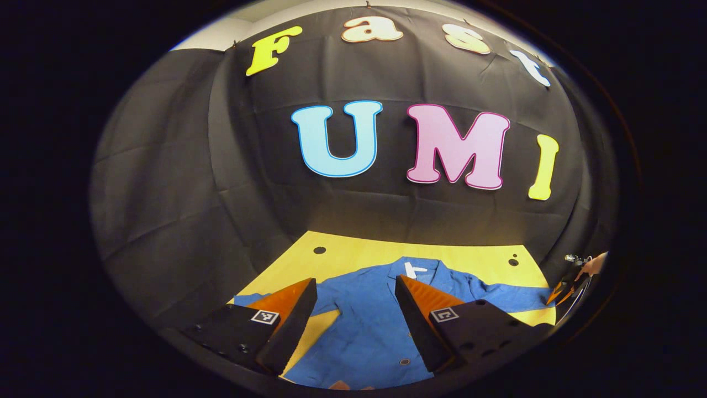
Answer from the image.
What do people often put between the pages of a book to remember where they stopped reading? A bookmark
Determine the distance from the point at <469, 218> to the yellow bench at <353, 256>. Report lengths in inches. 19.5 inches
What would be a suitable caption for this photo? A gripper reaches towards a blue shirt laid out on a yellow table.
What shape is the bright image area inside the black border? It is roughly round, like the view through a fisheye lens.
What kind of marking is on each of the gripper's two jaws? Each jaw has a small square black-and-white marker on it.
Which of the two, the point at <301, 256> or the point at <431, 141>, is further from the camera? The point at <301, 256>
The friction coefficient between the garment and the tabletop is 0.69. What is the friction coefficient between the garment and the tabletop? The friction coefficient between the garment and the tabletop is 0.69.
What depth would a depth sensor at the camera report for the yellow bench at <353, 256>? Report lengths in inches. 27.1 inches
